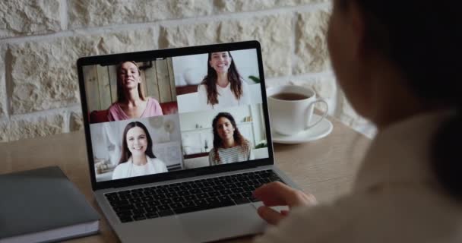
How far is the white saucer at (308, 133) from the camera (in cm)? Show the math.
Endpoints: (276, 143), (328, 119)
True size ≈ 10.0 cm
Size in pixels = sqrt((328 - 276)^2 + (143 - 119)^2) = 57 px
Focal length ≈ 1100 px
Distance from the camera = focal length * true size / size in pixels = 1100 * 10.0 / 57 = 193.0 cm
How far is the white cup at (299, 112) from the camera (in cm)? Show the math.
Endpoints: (268, 108), (328, 108)
True size ≈ 10.5 cm
Size in pixels = 328 - 268 = 60 px
Distance from the camera = focal length * true size / size in pixels = 1100 * 10.5 / 60 = 192.5 cm
